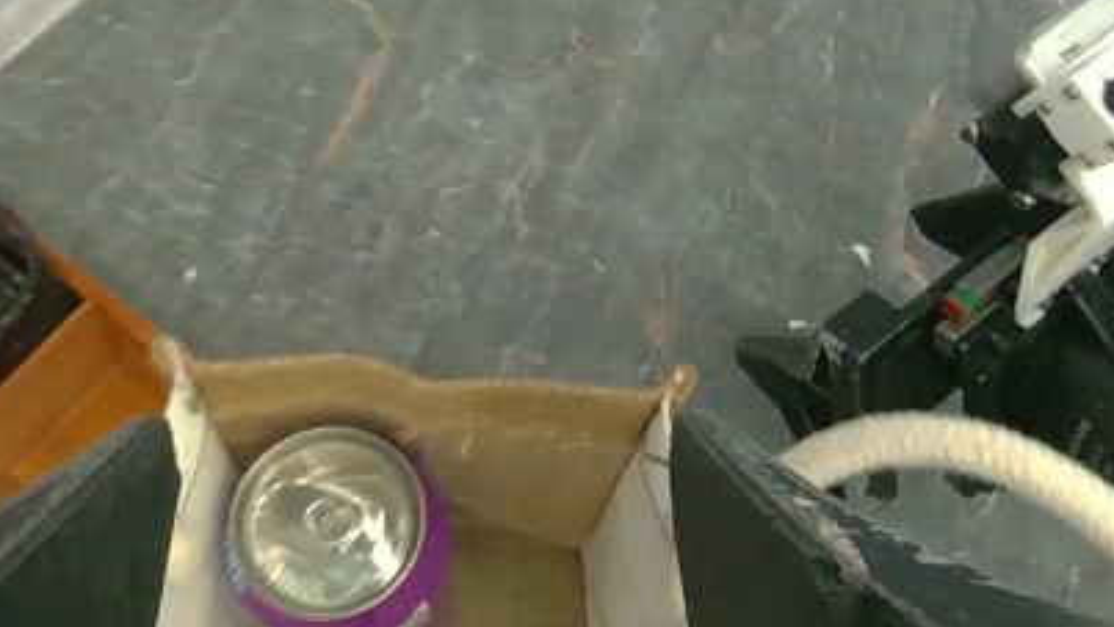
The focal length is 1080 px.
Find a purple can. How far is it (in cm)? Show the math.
Location: (335, 534)
Endpoints: (225, 560), (446, 560)
Size in the image = 446 − 225 = 221 px
Physical size ≈ 6.1 cm
Depth = focal length × physical size / size in the image = 1080 × 6.1 / 221 = 29.8 cm
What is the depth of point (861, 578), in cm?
8.9
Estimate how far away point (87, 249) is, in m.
0.477
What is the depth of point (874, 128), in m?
0.491
